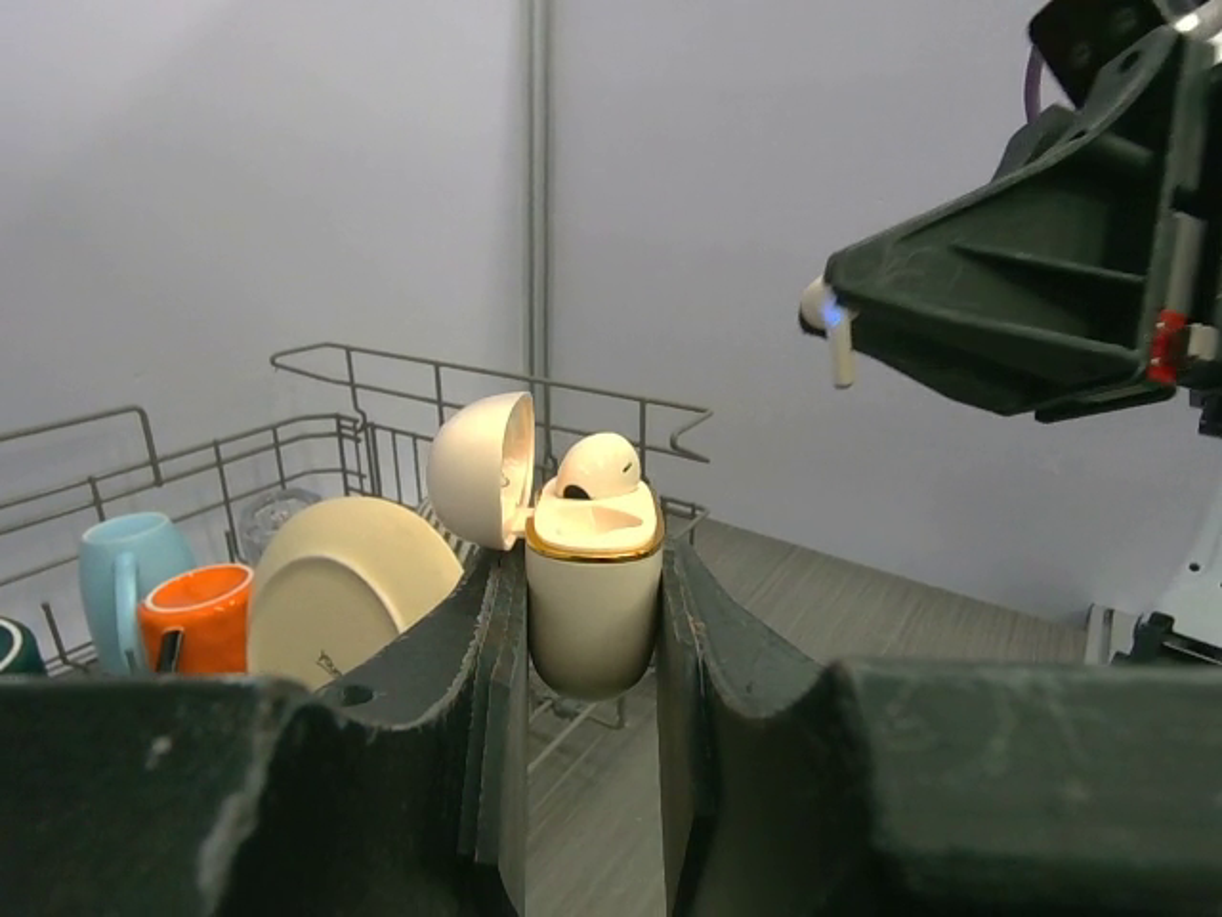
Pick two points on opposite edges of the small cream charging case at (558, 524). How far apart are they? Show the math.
True size ≈ 5.3 cm
Edges: (479, 402), (648, 664)
Size in the image = √((648 - 479)² + (664 - 402)²) = 312 px
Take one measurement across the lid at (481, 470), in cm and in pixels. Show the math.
True size ≈ 1.8 cm
Edges: (426, 470), (531, 470)
Size in the image = 531 - 426 = 105 px
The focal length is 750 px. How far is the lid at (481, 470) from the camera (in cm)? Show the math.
Distance = focal length × true size / size in the image = 750 × 1.8 / 105 = 12.9 cm
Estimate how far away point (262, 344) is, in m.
0.726
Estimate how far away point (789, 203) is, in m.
0.816
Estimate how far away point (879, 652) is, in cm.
67.4
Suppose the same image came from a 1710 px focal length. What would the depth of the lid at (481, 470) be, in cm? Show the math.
Distance = focal length × true size / size in the image = 1710 × 1.8 / 105 = 29.3 cm
